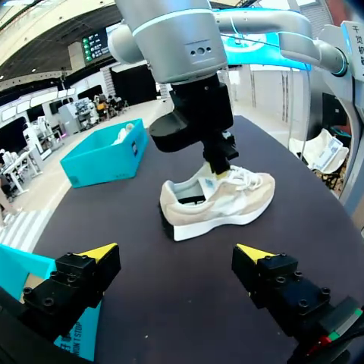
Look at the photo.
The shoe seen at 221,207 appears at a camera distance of 298mm.
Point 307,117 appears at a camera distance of 1381mm.
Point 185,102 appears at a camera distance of 173mm.
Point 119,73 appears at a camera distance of 6072mm.
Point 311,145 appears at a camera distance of 1158mm.
